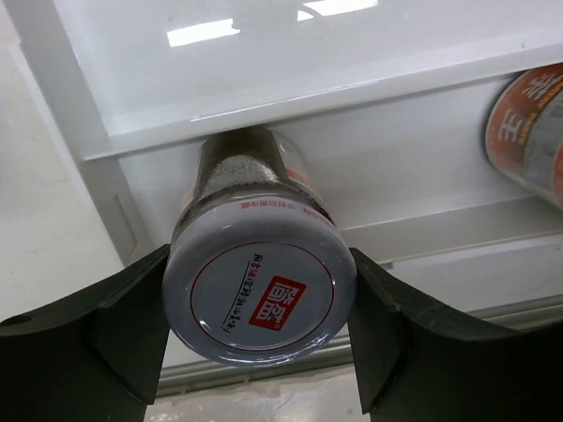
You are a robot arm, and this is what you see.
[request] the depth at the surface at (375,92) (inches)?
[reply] Maybe 7.1 inches.
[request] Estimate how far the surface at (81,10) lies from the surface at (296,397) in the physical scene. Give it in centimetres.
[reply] My estimate is 28.4 centimetres.
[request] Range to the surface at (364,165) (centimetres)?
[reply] The camera is 19.9 centimetres from the surface at (364,165).
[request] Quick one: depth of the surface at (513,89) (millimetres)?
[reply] It's roughly 173 millimetres from the lens.
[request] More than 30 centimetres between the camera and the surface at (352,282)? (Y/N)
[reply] N
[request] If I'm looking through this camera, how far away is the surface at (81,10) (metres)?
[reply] Close to 0.158 metres.
